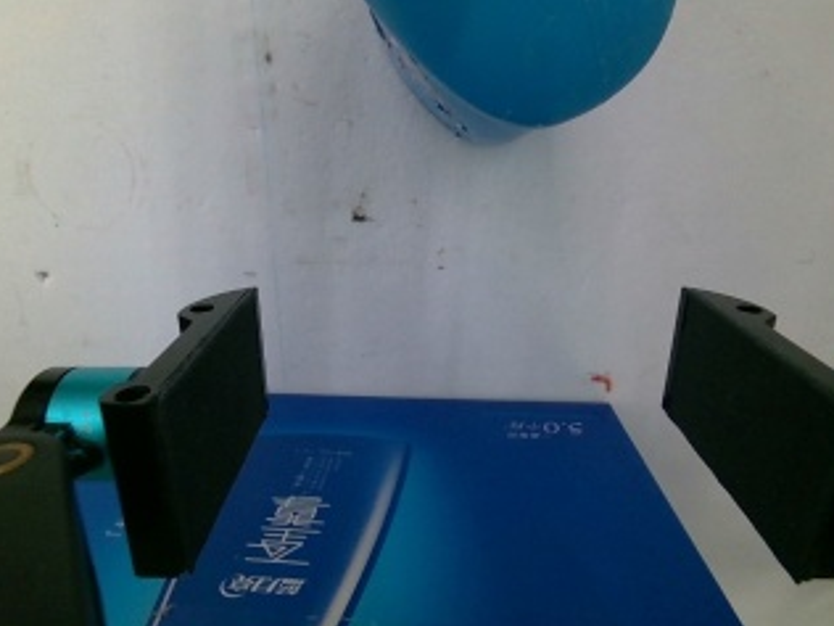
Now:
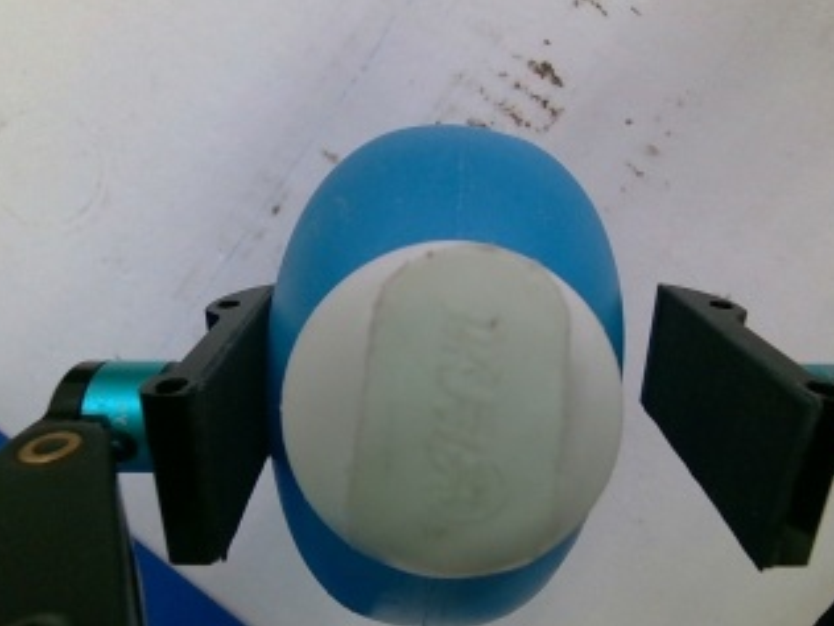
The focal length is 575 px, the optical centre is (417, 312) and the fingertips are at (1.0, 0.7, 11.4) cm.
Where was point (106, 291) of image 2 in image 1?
[200, 230]
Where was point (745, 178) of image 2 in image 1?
out of view
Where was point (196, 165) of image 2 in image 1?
[182, 74]
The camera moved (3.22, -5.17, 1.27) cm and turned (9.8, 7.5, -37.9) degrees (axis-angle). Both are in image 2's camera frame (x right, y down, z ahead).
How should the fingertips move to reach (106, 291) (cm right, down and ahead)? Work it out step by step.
Match in image 1: (200, 230)
Lens distortion: small
Without the rotation = (200, 230) rotated by (-9.8, -7.5, 37.9) degrees = (192, 178)
Shift in y = 178 − 291 = -113 px
Pixels from centre = 178 − 312 = -134 px
Depth = (focal length × move down − pixels from centre × move ahead) / shift = (575 × (-5.17) − (-134) × 1.27) / (-113) = (-2972.75 − (-170.18)) / (-113) = -2802.57 / (-113) = 24.8 cm
Right of the camera = (x − centre x) × depth / focal length = (106 − 417) × 24.8 / 575 = -13.4 cm
Down from the camera = (y − centre y) × depth / focal length = (291 − 312) × 24.8 / 575 = -0.9 cm
From the fingertips = (right, down, depth) − fingertips = (-13.4, -0.9, 24.8) − (1.0, 0.7, 11.4) = (-14.4, -1.6, 13.4) cm
Would closing now pinch that exact spot? no
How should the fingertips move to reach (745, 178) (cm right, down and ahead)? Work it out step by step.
Match in image 1: out of view, so can't triangulate
Depth ≈ 23.5 cm
Right of the camera = (x − centre x) × depth / focal length = (745 − 417) × 23.5 / 575 = 13.4 cm
Down from the camera = (y − centre y) × depth / focal length = (178 − 312) × 23.5 / 575 = -5.5 cm
From the fingertips = (right, down, depth) − fingertips = (13.4, -5.5, 23.5) − (1.0, 0.7, 11.4) = (12.4, -6.2, 12.1) cm
Would closing now pinch that exact spot? no
